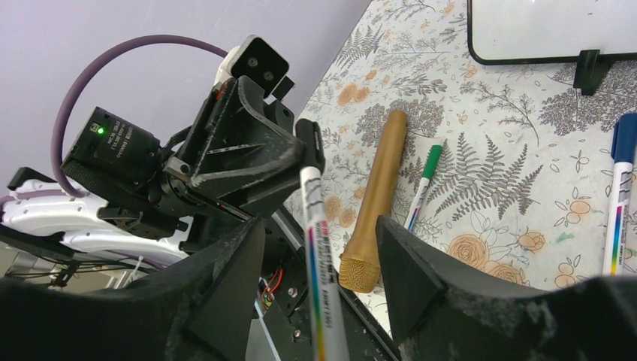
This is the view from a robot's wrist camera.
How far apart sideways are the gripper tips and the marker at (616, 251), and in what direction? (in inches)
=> Right by 8.1 in
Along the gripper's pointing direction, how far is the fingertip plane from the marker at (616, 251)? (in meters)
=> 0.026 m
